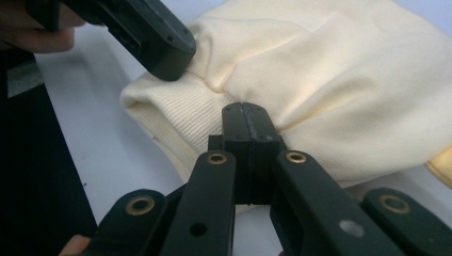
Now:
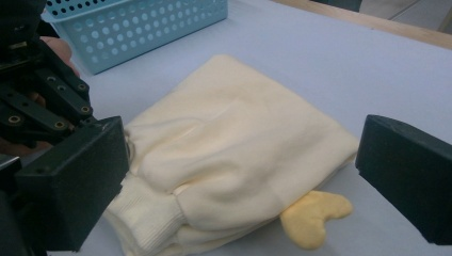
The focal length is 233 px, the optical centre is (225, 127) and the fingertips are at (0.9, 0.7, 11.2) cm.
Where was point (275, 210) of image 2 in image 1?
[423, 155]
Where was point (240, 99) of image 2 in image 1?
[342, 13]
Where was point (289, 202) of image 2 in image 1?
[439, 146]
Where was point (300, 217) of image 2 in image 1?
out of view
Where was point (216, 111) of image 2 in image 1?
[316, 21]
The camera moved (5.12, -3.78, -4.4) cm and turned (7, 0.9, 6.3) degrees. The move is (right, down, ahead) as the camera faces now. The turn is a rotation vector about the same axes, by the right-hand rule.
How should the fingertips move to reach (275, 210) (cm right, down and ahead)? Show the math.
Same point in image 1: (423, 155)
Lens distortion: small
Without the rotation = (423, 155) rotated by (-7, -0.9, -6.3) degrees = (423, 162)
Disparity in x = 423 - 275 = 148 px
Pixels from centre = 423 - 225 = 198 px
Depth = (focal length × move right - pixels from centre × move ahead) / disparity = (233 × 5.12 - 198 × (-4.4)) / 148 = (1192.96 - (-871.2)) / 148 = 2064.16 / 148 = 13.9 cm
Right of the camera = (x - centre x) × depth / focal length = (275 - 225) × 13.9 / 233 = 3.0 cm
Down from the camera = (y - centre y) × depth / focal length = (210 - 127) × 13.9 / 233 = 5.0 cm
From the fingertips = (right, down, depth) - fingertips = (3.0, 5.0, 13.9) - (0.9, 0.7, 11.2) = (2.1, 4.3, 2.7) cm
Between the fingers? no
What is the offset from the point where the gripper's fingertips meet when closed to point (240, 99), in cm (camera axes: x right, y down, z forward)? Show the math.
Same point in image 1: (342, 13)
Lens distortion: small
Without the rotation = (342, 13) rotated by (-7, -0.9, -6.3) degrees = (321, 36)
Disparity in x = 321 - 240 = 81 px
Pixels from centre = 321 - 225 = 96 px
Depth = (focal length × move right - pixels from centre × move ahead) / disparity = (233 × 5.12 - 96 × (-4.4)) / 81 = (1192.96 - (-422.4)) / 81 = 1615.36 / 81 = 19.9 cm
Right of the camera = (x - centre x) × depth / focal length = (240 - 225) × 19.9 / 233 = 1.3 cm
Down from the camera = (y - centre y) × depth / focal length = (99 - 127) × 19.9 / 233 = -2.4 cm
From the fingertips = (right, down, depth) - fingertips = (1.3, -2.4, 19.9) - (0.9, 0.7, 11.2) = (0.4, -3.1, 8.7) cm
Between the fingers? no
